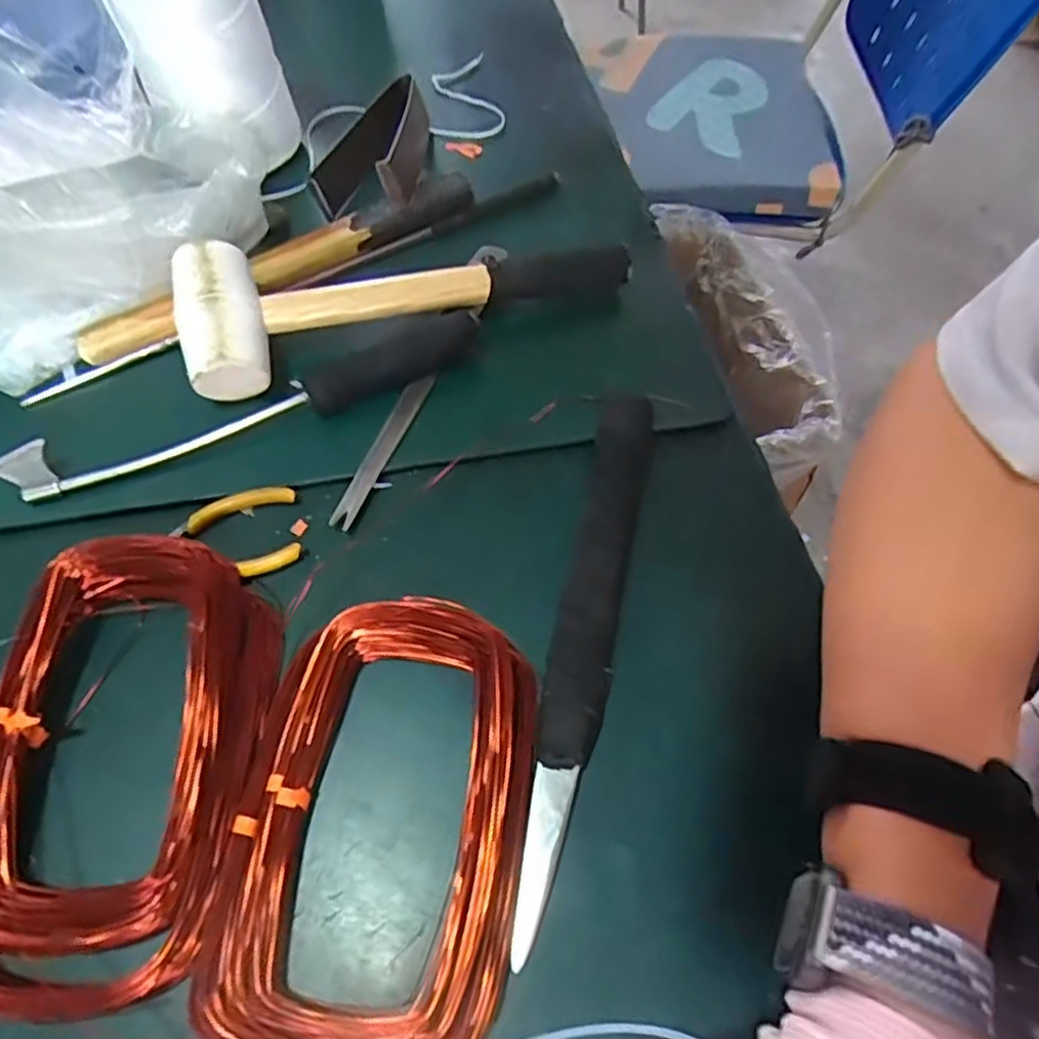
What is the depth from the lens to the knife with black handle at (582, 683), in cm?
32.0
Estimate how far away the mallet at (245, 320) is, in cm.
40.3
